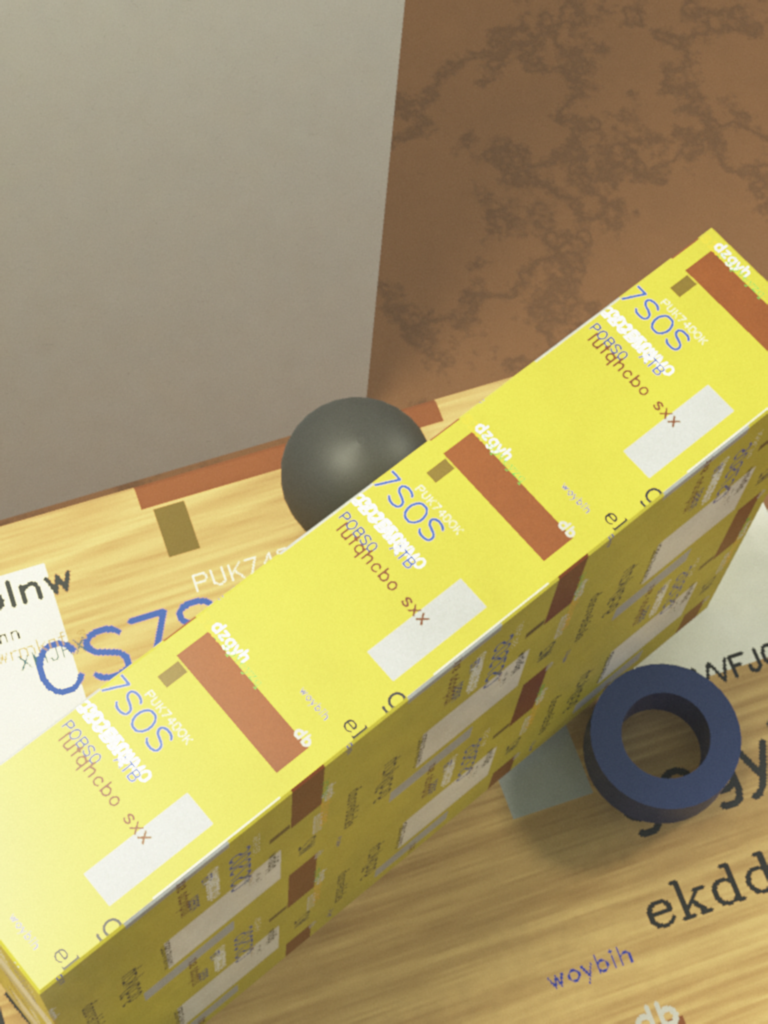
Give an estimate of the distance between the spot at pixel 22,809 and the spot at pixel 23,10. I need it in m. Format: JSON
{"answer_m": 0.602}

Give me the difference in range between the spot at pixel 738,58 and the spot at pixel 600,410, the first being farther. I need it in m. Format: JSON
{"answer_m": 1.154}

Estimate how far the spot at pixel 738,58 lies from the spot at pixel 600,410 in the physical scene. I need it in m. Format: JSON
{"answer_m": 1.229}

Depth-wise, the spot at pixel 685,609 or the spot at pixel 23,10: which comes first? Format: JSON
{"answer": "spot at pixel 685,609"}

